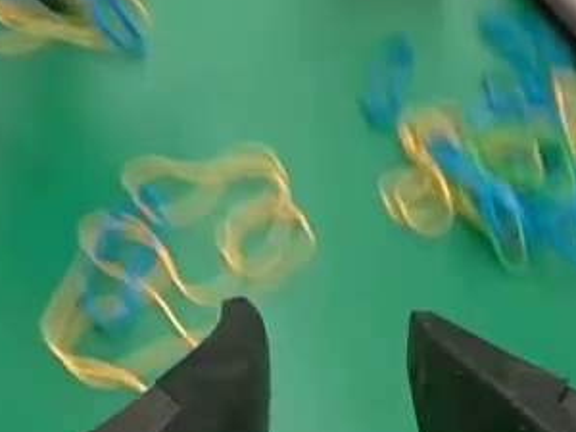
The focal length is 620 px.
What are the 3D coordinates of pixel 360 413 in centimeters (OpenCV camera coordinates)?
(3.2, 8.7, 27.2)

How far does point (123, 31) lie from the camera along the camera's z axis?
15.63 inches

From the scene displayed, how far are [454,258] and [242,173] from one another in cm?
12.3

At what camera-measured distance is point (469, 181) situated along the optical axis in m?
0.346

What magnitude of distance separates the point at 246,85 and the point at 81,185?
123mm

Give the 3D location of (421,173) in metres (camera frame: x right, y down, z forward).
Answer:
(0.078, -0.024, 0.363)

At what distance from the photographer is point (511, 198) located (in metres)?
0.341

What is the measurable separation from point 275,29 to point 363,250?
18.3 centimetres

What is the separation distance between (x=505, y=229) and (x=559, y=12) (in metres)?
0.226

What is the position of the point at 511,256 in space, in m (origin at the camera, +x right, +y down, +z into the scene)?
(0.121, 0.022, 0.336)

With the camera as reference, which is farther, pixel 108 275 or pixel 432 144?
pixel 432 144

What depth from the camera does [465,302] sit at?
315 mm

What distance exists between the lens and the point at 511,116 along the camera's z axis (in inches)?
15.56

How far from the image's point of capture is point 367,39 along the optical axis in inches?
17.10

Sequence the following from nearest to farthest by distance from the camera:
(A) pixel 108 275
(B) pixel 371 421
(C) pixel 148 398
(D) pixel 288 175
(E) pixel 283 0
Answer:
(C) pixel 148 398, (B) pixel 371 421, (A) pixel 108 275, (D) pixel 288 175, (E) pixel 283 0

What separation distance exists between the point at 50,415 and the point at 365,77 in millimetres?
277

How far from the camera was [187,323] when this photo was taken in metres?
0.284

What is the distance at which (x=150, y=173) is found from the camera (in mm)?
333

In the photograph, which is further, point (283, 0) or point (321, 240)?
point (283, 0)

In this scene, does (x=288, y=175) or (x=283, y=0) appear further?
(x=283, y=0)

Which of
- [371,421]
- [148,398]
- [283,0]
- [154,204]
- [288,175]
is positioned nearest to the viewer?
[148,398]

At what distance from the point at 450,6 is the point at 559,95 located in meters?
0.113

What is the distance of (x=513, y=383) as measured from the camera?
0.249 ft
